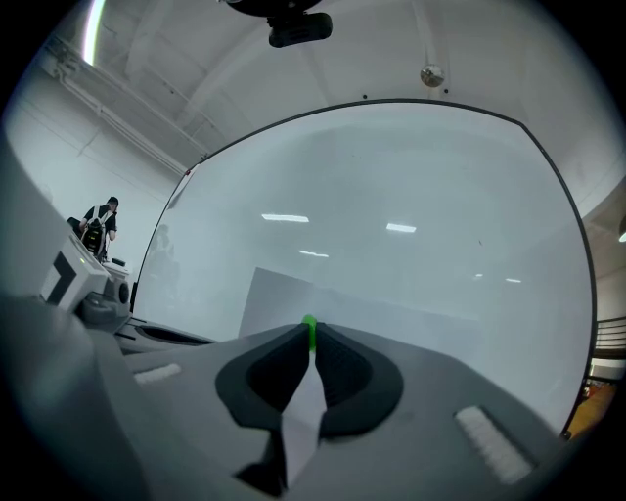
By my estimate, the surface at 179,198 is 42.0 cm from the camera.
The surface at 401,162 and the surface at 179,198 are 66.3 cm apart.
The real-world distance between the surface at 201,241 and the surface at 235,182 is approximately 13.4 cm.
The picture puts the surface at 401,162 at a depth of 14.8 cm.
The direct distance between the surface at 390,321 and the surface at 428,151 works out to 20.5 cm.
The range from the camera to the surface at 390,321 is 10.3 cm.
